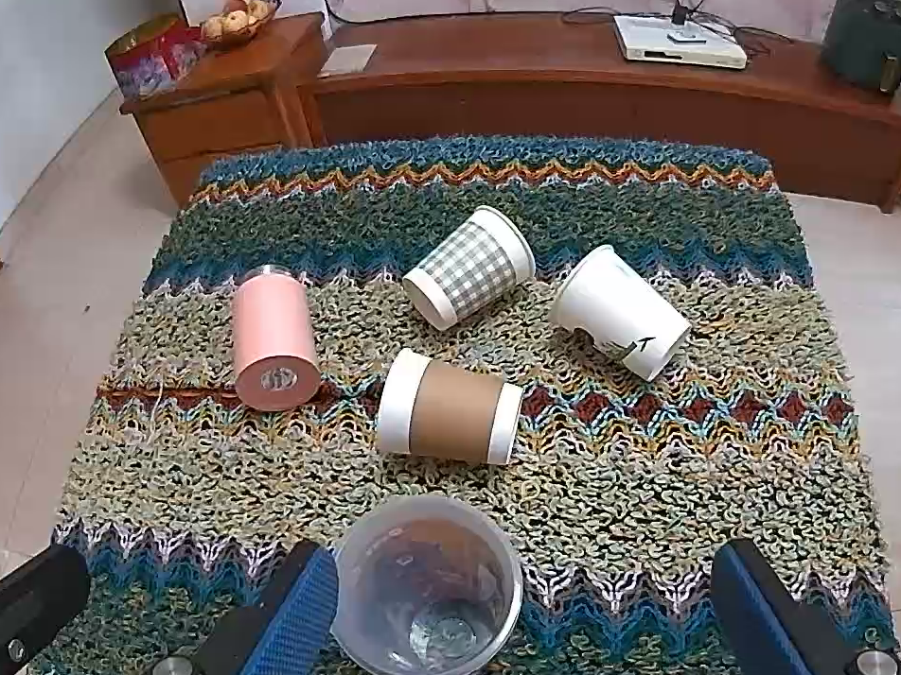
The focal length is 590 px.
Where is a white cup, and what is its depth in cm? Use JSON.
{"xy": [619, 312], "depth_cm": 39.7}
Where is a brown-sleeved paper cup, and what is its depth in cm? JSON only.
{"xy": [450, 419], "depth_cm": 35.7}
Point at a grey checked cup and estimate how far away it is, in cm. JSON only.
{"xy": [470, 278], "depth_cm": 42.5}
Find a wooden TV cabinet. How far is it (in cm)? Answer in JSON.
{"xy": [594, 103], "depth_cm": 132.1}
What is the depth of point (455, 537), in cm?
29.0
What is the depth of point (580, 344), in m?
0.450
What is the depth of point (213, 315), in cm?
47.9
